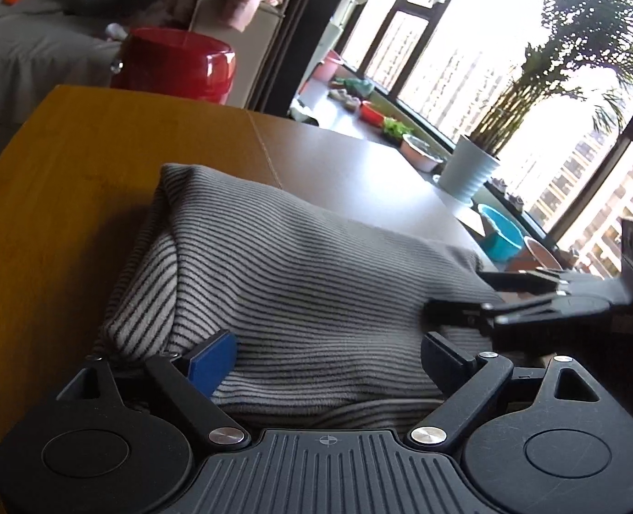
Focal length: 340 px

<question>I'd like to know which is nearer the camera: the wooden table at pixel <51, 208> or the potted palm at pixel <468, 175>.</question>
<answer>The wooden table.</answer>
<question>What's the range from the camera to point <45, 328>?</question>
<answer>13.1 centimetres.</answer>
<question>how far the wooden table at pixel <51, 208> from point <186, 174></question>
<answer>10.6 centimetres.</answer>
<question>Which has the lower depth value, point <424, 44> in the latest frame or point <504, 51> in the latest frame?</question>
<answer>Point <504, 51> in the latest frame.</answer>
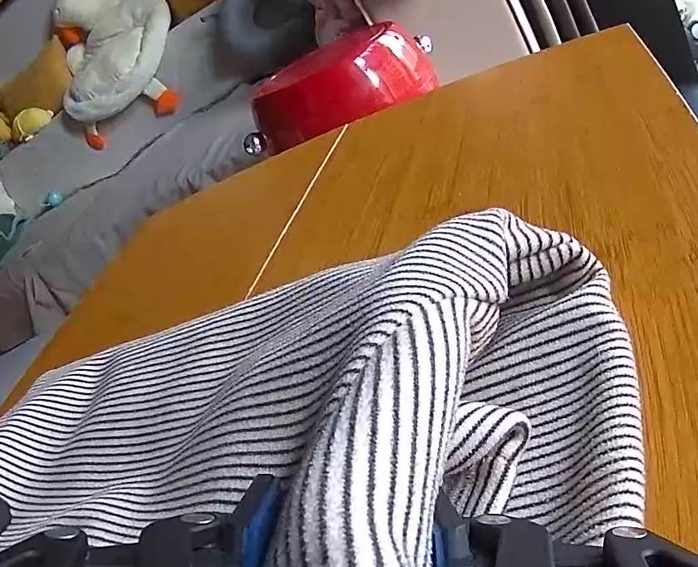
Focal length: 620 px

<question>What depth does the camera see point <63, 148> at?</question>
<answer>198.2 centimetres.</answer>
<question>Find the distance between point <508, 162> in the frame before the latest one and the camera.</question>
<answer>196.6 centimetres.</answer>
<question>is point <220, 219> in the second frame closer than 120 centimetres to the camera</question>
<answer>Yes.</answer>
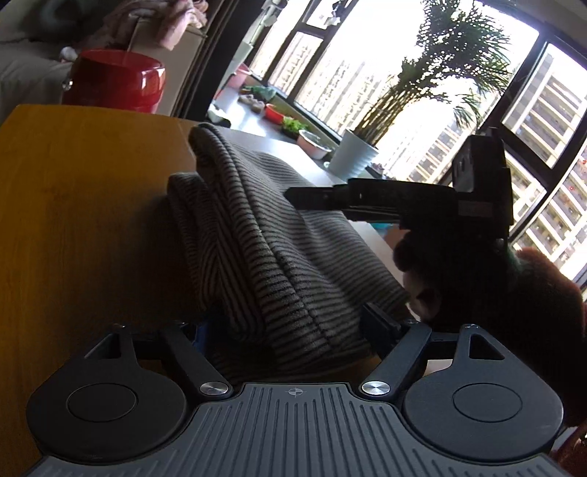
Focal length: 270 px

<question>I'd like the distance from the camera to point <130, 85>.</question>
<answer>42.1 centimetres.</answer>
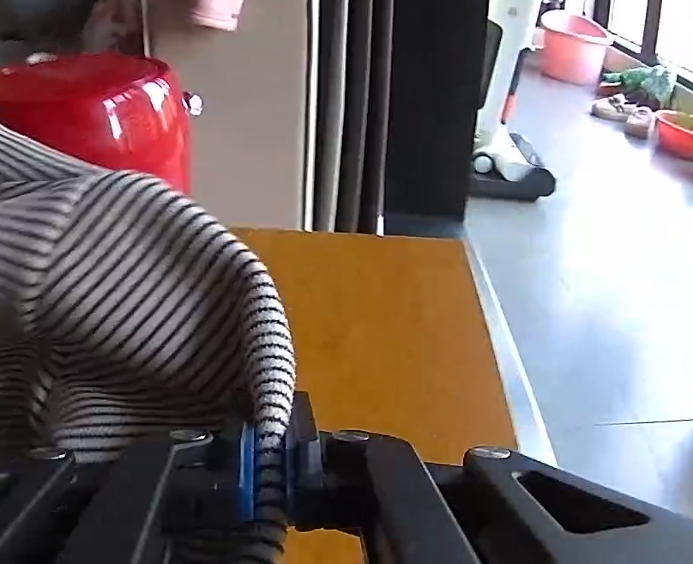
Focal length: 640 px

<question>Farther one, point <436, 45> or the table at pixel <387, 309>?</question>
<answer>Point <436, 45>.</answer>
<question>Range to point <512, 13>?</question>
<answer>159.3 centimetres.</answer>
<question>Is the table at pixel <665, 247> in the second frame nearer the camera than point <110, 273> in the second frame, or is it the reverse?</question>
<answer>The table at pixel <665, 247> in the second frame.</answer>
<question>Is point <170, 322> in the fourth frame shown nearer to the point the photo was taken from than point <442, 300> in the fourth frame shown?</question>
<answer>Yes.</answer>
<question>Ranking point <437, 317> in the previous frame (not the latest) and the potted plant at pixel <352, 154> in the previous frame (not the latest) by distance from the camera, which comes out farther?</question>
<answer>The potted plant at pixel <352, 154> in the previous frame (not the latest).</answer>
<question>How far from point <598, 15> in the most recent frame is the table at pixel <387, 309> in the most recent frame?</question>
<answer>396.4 centimetres.</answer>
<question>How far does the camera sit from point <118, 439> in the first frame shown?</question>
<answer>5.4 centimetres.</answer>
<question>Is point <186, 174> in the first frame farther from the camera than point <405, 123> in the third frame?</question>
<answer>No.</answer>
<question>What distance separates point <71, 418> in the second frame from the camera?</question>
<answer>22.9 centimetres.</answer>
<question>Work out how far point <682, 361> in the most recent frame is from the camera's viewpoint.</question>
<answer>119.6 centimetres.</answer>
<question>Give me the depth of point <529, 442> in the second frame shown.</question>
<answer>14.0 centimetres.</answer>
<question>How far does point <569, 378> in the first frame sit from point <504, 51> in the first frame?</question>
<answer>276.6 centimetres.</answer>
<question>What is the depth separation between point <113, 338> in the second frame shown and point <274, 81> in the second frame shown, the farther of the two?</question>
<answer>40.3 centimetres.</answer>
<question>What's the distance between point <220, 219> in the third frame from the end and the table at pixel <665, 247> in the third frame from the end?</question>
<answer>38.7 centimetres.</answer>
